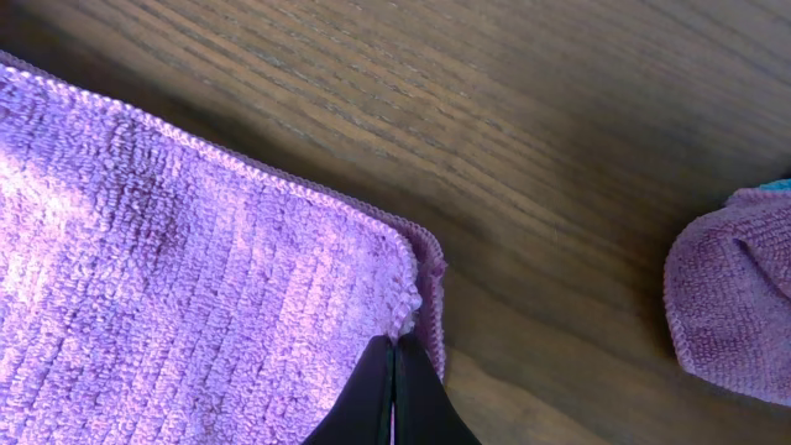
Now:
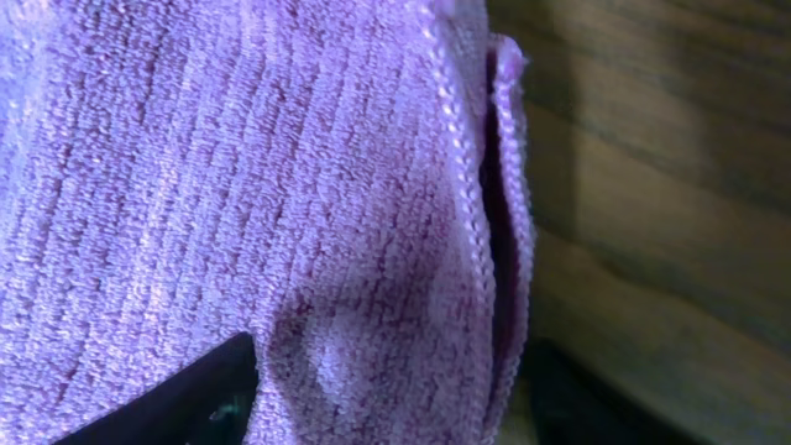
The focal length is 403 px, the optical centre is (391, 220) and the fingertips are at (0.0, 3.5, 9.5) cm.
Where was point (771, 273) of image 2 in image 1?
[570, 372]
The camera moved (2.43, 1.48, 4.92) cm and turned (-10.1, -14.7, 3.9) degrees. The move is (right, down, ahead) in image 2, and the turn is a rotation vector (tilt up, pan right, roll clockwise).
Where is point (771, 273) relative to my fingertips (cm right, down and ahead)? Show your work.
In image 1: (570, 372)
Lens distortion: small
Without the rotation = (570, 372) rotated by (10.1, 14.7, -3.9) degrees = (709, 296)
Parallax in x = 709 - 771 = -62 px
Pixels from centre = 709 - 391 = 318 px
Depth = (focal length × move right - pixels from centre × move ahead) / parallax = (403 × 2.43 - 318 × 4.92) / (-62) = (979.29 - 1564.56) / (-62) = -585.27 / (-62) = 9.4 cm
Right of the camera ≈ 9.0 cm
Down from the camera ≈ 1.2 cm
From the fingertips = (right, down, depth) - fingertips = (9.0, 1.2, 9.4) - (0.0, 3.5, 9.5) = (9.0, -2.3, -0.1) cm
Would closing now pinch that exact spot? no
